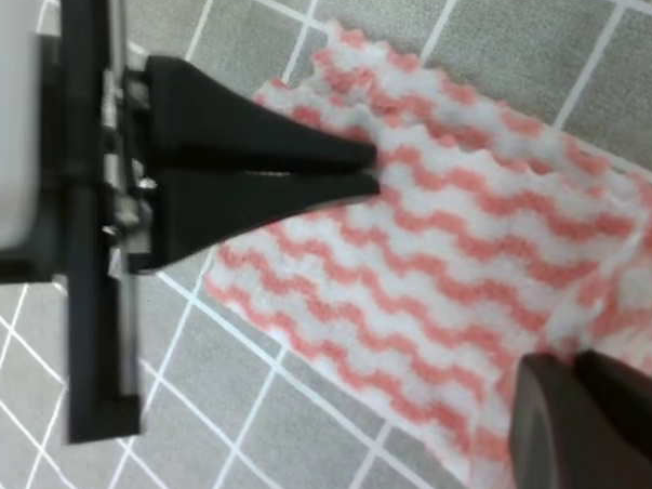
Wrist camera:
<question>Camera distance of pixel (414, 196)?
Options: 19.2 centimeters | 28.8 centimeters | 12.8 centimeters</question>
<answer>19.2 centimeters</answer>
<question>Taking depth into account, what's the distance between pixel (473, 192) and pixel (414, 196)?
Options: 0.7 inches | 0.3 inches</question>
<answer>0.7 inches</answer>
